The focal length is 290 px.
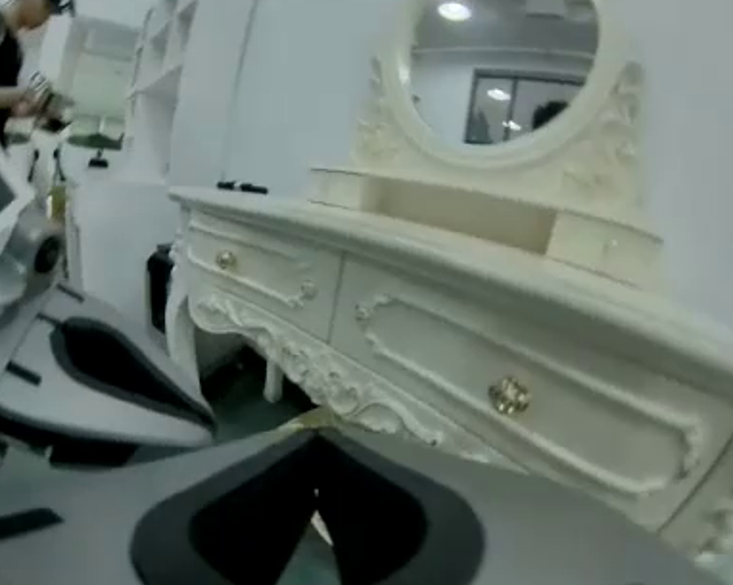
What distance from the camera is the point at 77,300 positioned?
10.2cm

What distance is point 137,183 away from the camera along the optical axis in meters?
0.825

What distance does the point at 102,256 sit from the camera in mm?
794

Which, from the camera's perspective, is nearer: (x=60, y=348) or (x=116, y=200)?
(x=60, y=348)

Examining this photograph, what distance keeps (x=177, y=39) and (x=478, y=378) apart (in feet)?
5.264

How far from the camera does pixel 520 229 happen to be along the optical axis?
1.562ft

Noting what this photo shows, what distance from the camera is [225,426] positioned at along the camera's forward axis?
34.14 inches

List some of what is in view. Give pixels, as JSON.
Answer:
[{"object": "person", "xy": [4, 46]}]

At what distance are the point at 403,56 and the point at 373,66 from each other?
0.273ft

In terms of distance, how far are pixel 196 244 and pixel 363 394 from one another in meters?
0.386

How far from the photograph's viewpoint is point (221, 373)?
1085 mm

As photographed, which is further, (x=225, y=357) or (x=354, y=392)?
(x=225, y=357)

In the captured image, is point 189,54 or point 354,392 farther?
point 189,54

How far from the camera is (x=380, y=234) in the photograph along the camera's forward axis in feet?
0.884

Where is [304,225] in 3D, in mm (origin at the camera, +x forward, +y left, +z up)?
(323, 71, 78)

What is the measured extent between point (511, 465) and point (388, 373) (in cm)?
14.7

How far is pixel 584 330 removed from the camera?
0.591 ft

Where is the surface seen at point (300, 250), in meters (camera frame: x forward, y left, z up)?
(0.351, 0.082, 0.053)
